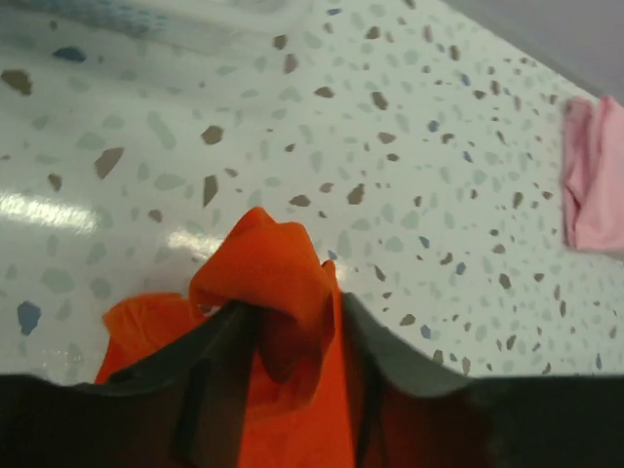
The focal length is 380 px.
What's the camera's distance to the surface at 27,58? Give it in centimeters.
Approx. 25.6 centimeters
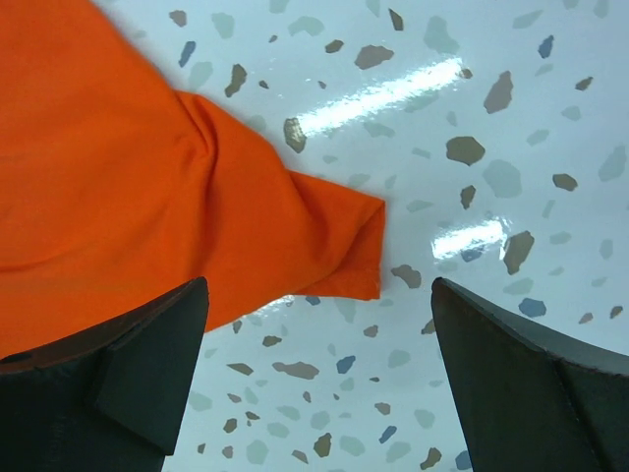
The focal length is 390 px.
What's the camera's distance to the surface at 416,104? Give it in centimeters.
Approx. 21.6 centimeters
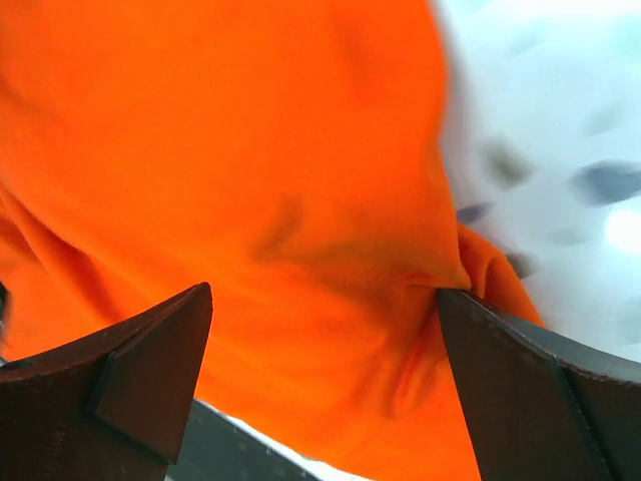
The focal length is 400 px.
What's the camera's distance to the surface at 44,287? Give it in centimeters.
Approx. 27.1 centimeters
